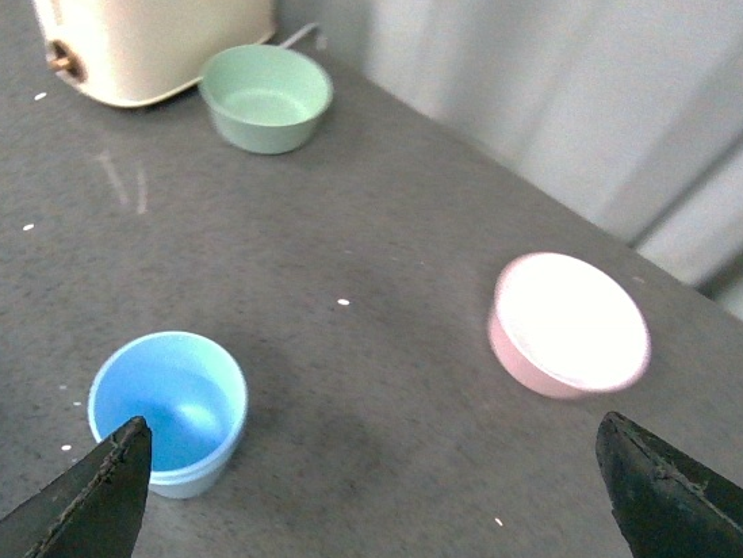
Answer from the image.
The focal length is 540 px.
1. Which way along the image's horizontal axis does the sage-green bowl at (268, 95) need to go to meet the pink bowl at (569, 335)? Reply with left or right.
right
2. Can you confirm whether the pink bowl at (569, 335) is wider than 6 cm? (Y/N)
Y
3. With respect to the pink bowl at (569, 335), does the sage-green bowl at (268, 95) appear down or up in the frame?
up
